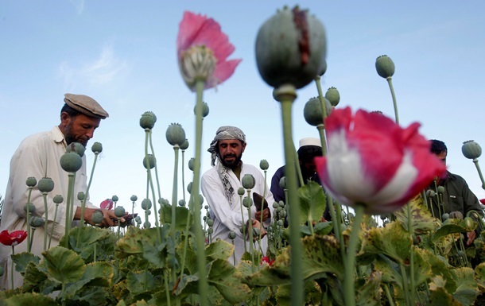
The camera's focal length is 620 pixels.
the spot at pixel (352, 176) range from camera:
1.50 m
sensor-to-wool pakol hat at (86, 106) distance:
3.61 m
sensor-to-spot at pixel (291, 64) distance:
1.50 m
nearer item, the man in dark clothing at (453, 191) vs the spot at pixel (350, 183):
the spot at pixel (350, 183)
